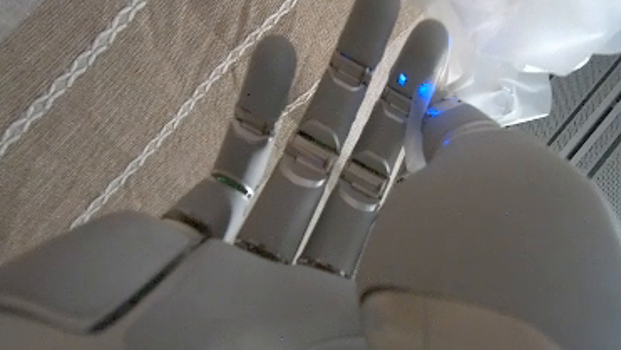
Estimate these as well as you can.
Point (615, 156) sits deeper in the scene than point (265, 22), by 764 millimetres.
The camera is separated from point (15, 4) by 396 millimetres.
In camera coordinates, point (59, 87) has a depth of 439 millimetres.
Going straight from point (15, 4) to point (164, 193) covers 238 millimetres.
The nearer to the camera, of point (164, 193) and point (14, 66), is point (14, 66).
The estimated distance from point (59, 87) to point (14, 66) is 37 millimetres.
